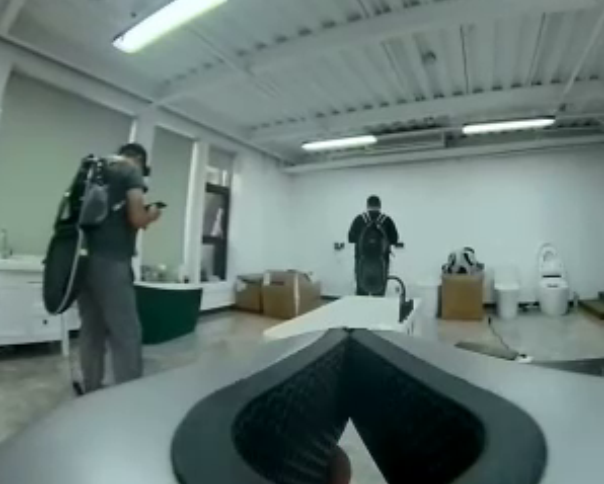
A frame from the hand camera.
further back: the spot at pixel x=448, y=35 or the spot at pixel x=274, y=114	spot at pixel x=274, y=114
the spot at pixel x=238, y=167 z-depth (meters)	5.09
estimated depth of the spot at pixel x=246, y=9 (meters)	1.99
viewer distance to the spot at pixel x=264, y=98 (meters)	3.67
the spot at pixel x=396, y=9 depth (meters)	1.85
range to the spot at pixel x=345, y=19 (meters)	2.04
